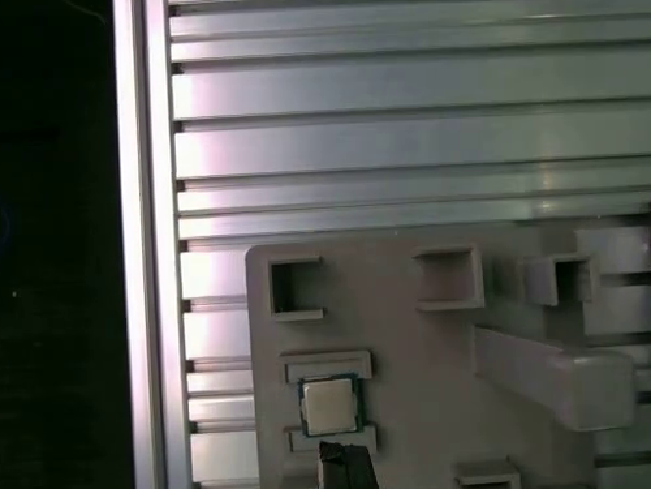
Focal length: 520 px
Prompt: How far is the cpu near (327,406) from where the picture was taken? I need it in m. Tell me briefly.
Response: About 0.316 metres.

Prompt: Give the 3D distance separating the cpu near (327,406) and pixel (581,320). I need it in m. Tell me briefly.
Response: Somewhere around 0.177 metres.

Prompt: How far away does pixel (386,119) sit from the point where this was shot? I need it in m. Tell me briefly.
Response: The camera is 0.351 metres from pixel (386,119).

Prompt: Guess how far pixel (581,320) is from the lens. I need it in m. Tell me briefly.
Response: Somewhere near 0.340 metres.

